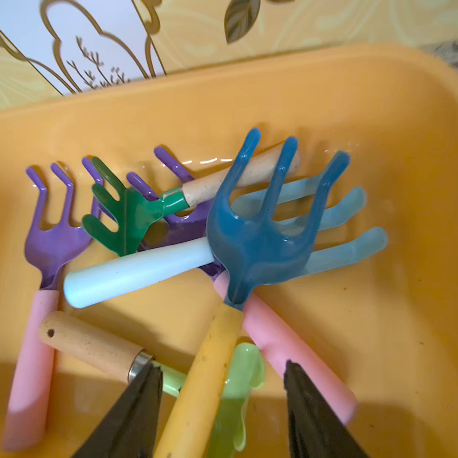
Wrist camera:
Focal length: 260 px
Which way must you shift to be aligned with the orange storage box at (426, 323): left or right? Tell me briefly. To reach the orange storage box at (426, 323), the hand has to go right.
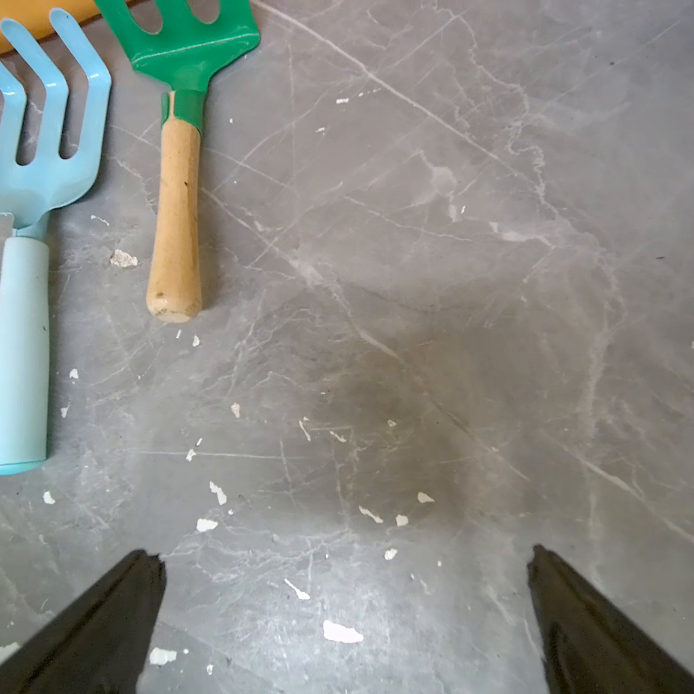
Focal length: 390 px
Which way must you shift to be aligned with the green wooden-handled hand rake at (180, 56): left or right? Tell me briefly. To reach the green wooden-handled hand rake at (180, 56), the hand has to go left.
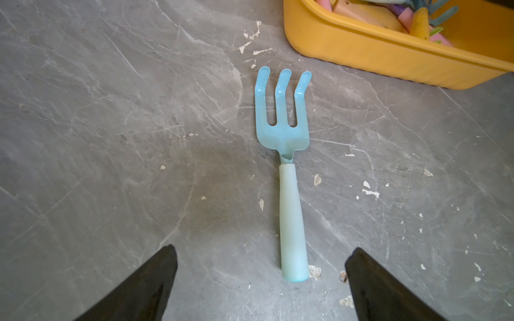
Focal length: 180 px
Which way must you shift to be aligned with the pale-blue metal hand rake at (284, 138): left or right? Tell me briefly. To reach the pale-blue metal hand rake at (284, 138), the hand has to go right.
